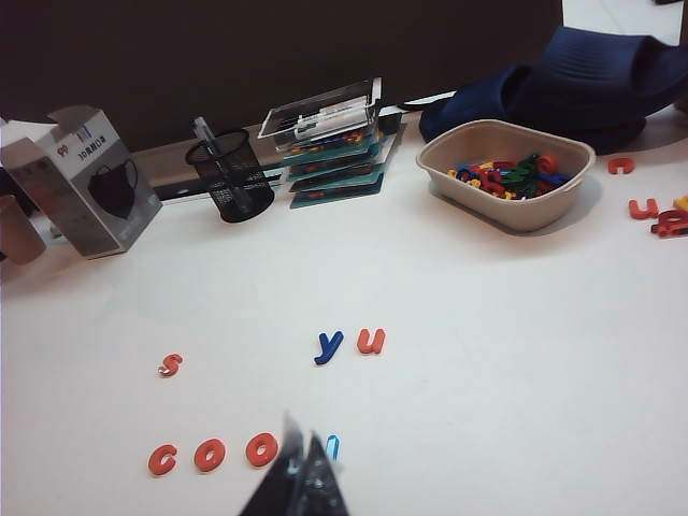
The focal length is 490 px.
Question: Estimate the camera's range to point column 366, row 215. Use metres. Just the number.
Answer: 0.591

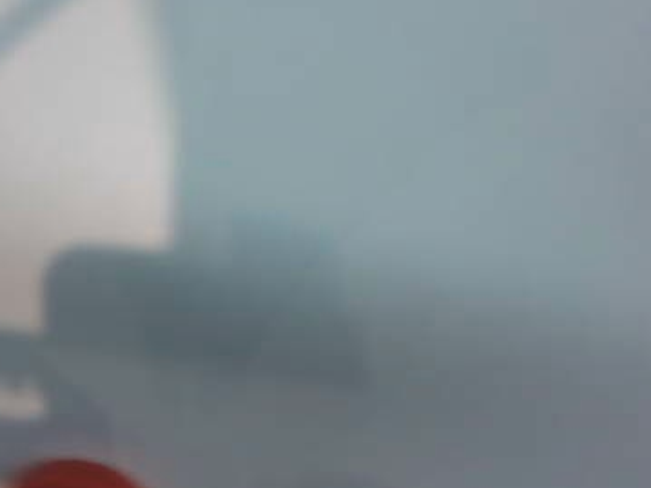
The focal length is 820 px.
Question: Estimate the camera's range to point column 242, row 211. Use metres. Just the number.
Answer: 0.108

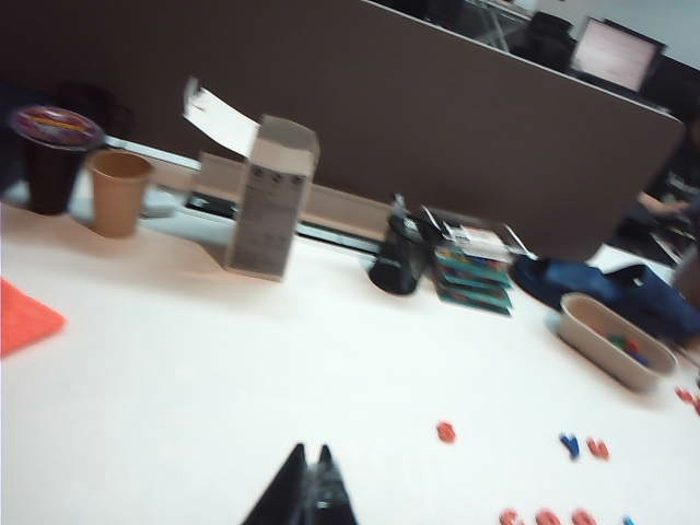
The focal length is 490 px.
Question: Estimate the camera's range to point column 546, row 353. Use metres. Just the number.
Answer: 0.751

